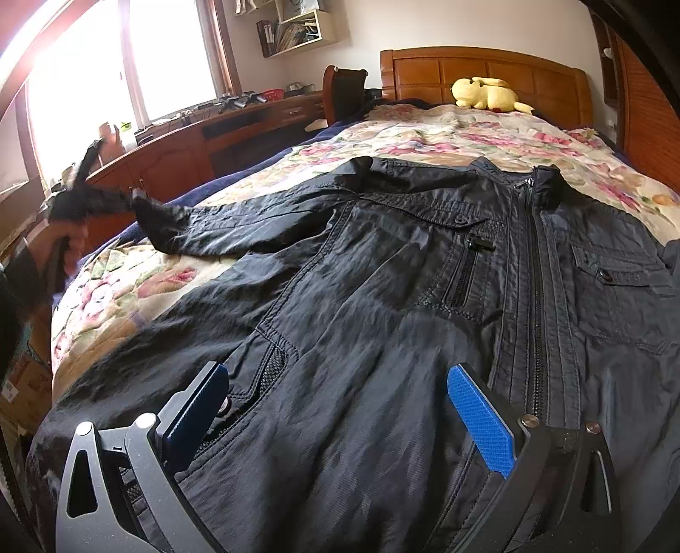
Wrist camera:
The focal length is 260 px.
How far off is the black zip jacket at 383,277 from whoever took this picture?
Seen from the camera, the black zip jacket at 383,277 lies at a depth of 19.3 cm.

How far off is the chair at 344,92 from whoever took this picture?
Seen from the camera, the chair at 344,92 lies at a depth of 106.3 cm.

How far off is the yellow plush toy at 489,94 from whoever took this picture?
Seen from the camera, the yellow plush toy at 489,94 lies at a depth of 92.4 cm.

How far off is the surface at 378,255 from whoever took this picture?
Seen from the camera, the surface at 378,255 lies at a depth of 21.5 cm.

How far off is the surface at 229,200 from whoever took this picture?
Seen from the camera, the surface at 229,200 lies at a depth of 48.2 cm.

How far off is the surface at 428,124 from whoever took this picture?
Seen from the camera, the surface at 428,124 lies at a depth of 89.5 cm.

